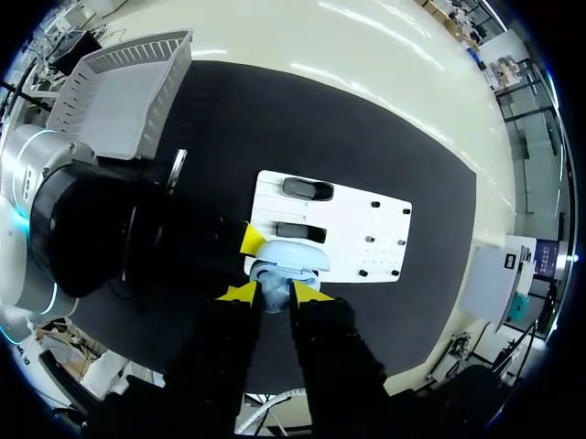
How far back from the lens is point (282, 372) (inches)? 11.4
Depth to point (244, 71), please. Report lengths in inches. 10.6
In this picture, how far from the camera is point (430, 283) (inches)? 13.6
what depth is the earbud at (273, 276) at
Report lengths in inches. 4.4
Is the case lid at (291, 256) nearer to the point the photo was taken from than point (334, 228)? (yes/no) yes
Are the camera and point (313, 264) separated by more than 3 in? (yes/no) yes
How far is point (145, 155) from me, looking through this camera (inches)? 8.5
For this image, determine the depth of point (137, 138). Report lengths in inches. 7.1
